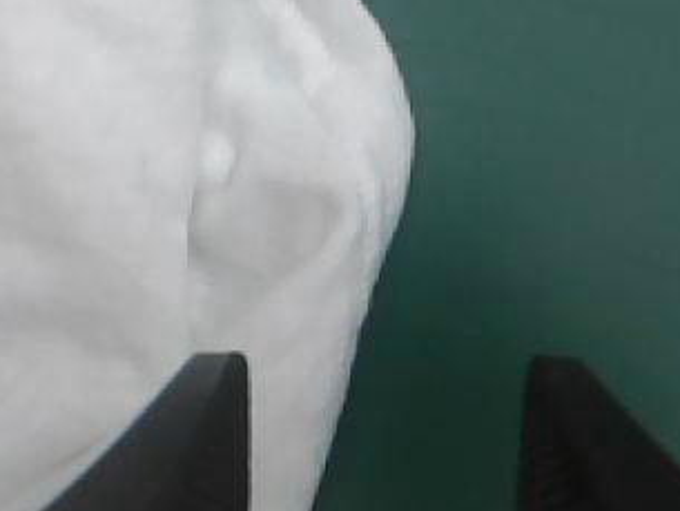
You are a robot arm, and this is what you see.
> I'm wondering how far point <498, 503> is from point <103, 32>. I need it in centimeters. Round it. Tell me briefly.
Just about 12 cm.
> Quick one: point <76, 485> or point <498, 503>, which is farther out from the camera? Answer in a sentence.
Point <498, 503> is farther.
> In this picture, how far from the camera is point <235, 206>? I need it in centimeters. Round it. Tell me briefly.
Depth: 20 cm.
